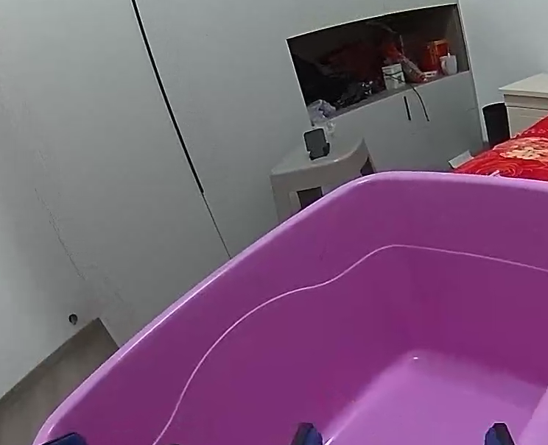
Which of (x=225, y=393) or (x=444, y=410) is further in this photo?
(x=444, y=410)

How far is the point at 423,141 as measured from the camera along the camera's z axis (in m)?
2.091

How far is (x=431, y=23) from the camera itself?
2196mm

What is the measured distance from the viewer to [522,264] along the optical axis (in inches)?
11.84

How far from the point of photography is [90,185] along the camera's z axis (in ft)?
4.676

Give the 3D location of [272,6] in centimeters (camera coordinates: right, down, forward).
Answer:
(-5.9, -82.3, 159.2)

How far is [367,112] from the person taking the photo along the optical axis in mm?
1906

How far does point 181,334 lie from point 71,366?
1.894m

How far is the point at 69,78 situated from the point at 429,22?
178.6cm

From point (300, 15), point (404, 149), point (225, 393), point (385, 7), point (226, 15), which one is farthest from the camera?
point (404, 149)

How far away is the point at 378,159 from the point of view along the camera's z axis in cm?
197.6

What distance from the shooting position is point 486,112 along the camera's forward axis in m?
1.987

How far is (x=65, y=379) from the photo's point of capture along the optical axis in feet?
5.933

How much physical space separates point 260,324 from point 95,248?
1278 mm

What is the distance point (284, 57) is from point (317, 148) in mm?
471

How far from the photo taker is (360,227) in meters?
0.388

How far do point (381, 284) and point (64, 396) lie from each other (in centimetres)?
175.4

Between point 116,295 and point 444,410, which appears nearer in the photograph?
point 444,410

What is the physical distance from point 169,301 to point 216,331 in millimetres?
1364

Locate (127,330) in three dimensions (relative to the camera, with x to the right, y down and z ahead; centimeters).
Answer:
(-54.5, 35.6, 156.4)

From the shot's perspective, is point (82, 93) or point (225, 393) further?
point (82, 93)

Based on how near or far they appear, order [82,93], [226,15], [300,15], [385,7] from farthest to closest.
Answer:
[385,7] → [300,15] → [226,15] → [82,93]

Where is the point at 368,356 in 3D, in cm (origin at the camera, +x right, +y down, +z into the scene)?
(8.7, 12.5, 40.3)
